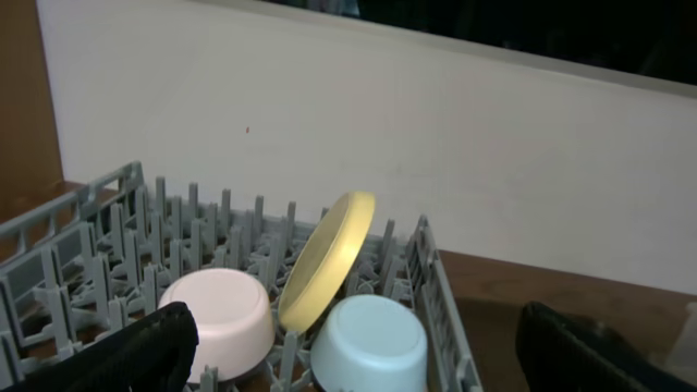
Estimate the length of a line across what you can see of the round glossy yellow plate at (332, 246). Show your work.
Physical size ~ 16.0 cm
Opposite edges: (286, 329), (365, 192)
Size in the image = sqrt((365 - 286)**2 + (329 - 192)**2) = 158 px
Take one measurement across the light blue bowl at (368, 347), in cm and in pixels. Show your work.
Physical size ~ 10.6 cm
Opposite edges: (314, 343), (426, 343)
Size in the image = 426 - 314 = 112 px
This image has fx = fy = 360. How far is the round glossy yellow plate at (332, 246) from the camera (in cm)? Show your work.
Depth = focal length * physical size / size in the image = 360 * 16.0 / 158 = 36.5 cm
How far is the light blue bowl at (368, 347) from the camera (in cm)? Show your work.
Depth = focal length * physical size / size in the image = 360 * 10.6 / 112 = 34.1 cm
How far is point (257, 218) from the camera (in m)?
0.577
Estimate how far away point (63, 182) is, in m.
0.676
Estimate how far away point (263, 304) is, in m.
0.340
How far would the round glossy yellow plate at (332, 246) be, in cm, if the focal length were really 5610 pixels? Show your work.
Depth = focal length * physical size / size in the image = 5610 * 16.0 / 158 = 568.1 cm
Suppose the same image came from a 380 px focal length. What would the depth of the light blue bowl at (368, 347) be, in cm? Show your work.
Depth = focal length * physical size / size in the image = 380 * 10.6 / 112 = 36.0 cm
